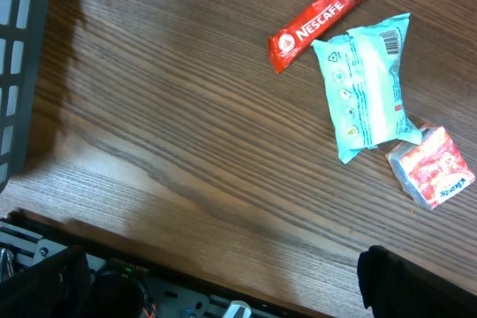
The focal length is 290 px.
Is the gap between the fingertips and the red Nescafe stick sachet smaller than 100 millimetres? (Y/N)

N

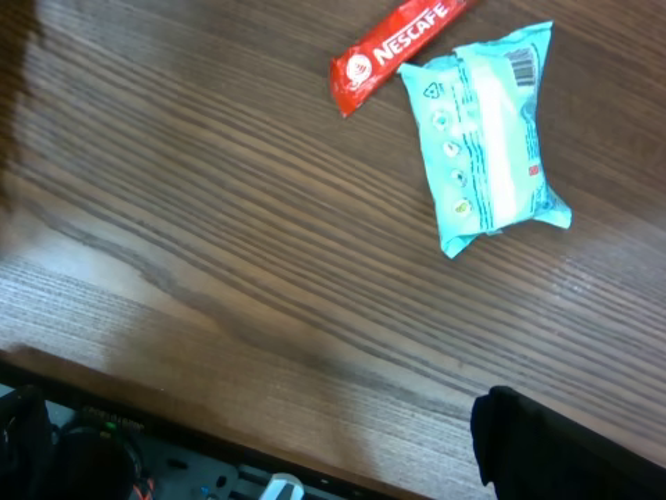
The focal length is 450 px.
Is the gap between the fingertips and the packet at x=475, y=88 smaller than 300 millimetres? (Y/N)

Y

